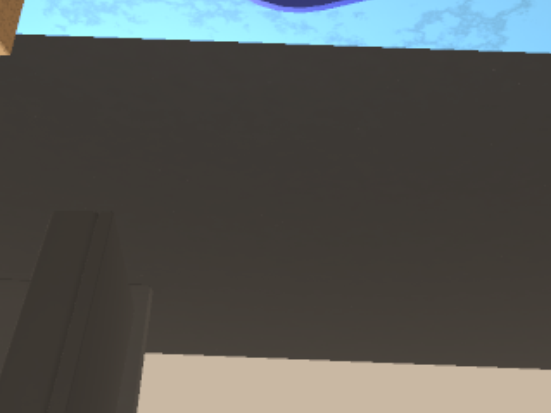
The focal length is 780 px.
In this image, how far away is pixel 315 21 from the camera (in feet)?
1.522

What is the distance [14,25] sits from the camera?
352mm

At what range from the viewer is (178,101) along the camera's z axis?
2.139m

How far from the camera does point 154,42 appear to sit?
6.247 feet

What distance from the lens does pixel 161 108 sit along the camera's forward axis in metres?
2.176

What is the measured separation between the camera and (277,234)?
293.7 centimetres
